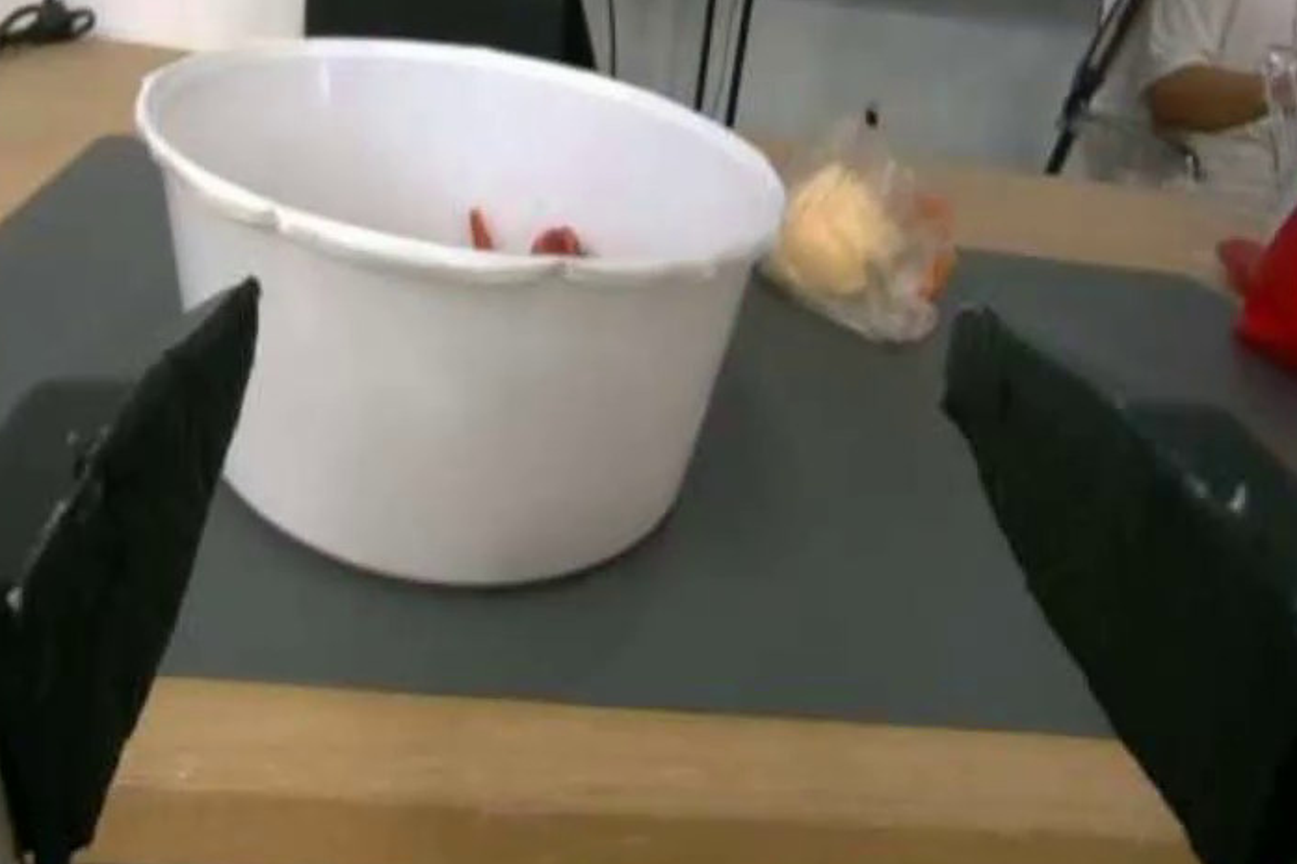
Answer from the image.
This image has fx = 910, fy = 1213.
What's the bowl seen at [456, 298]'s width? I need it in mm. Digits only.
178
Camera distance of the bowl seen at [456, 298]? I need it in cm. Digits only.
24.7
